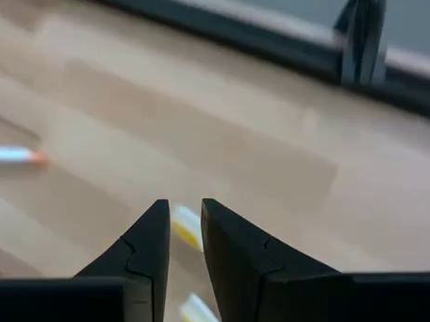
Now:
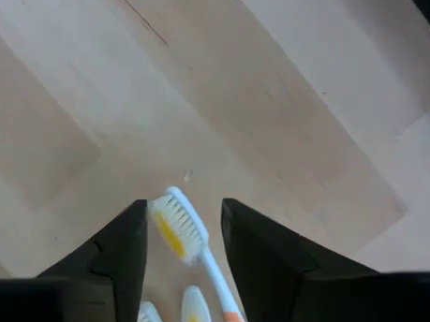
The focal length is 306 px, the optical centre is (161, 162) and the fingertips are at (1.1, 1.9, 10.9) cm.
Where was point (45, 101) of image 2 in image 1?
[93, 191]
